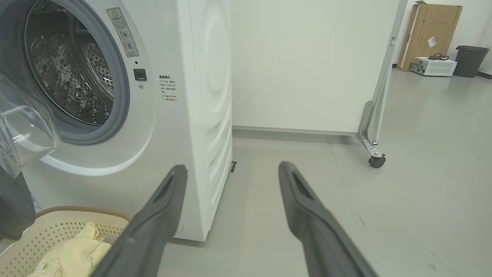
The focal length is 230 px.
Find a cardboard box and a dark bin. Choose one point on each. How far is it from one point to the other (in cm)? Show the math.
Cardboard box: pixel (433, 17), depth: about 234.7 cm
Dark bin: pixel (471, 54), depth: about 233.1 cm
Offset in the image plane: about 55.1 cm
Depth offset = 234.7 - 233.1 = 1.6 cm
Distance = sqrt(offset in the image plane^2 + depth offset^2) = sqrt(55.1^2 + 1.6^2) = 55.1 cm
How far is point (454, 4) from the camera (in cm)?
228.6
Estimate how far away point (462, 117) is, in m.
1.41
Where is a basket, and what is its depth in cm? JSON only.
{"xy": [3, 270], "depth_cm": 47.6}
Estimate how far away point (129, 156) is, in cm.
53.5
